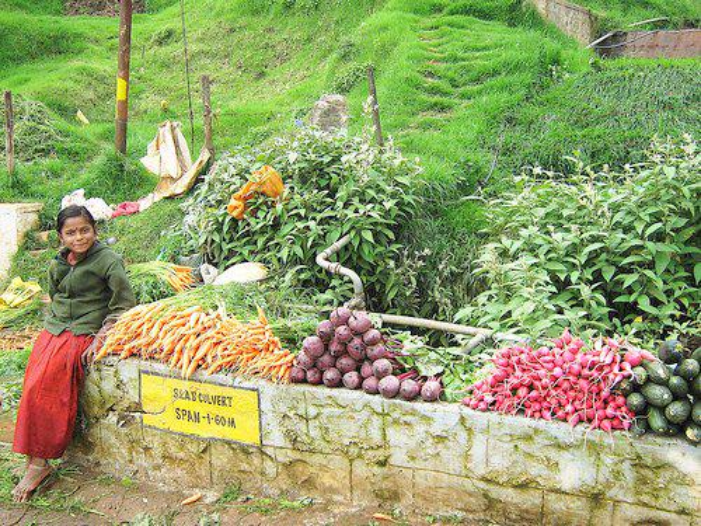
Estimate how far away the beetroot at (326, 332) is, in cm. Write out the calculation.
Endpoints: (326, 319), (326, 342)
Physical size: about 13.3 cm
Apparent size = 342 - 319 = 23 px
Focal length: about 690 px
Depth = focal length * physical size / apparent size = 690 * 13.3 / 23 = 399.0 cm
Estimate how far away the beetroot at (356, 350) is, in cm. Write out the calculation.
Endpoints: (357, 337), (357, 361)
Physical size: about 13.8 cm
Apparent size = 361 - 337 = 24 px
Depth = focal length * physical size / apparent size = 690 * 13.8 / 24 = 396.8 cm
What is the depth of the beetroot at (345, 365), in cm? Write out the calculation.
Endpoints: (342, 355), (354, 371)
Physical size: about 11.3 cm
Apparent size = sqrt((354 - 342)^2 + (371 - 355)^2) = 20 px
Depth = focal length * physical size / apparent size = 690 * 11.3 / 20 = 389.9 cm
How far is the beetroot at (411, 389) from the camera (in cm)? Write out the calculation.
Endpoints: (409, 378), (409, 400)
Physical size: about 12.1 cm
Apparent size = 400 - 378 = 22 px
Depth = focal length * physical size / apparent size = 690 * 12.1 / 22 = 379.5 cm
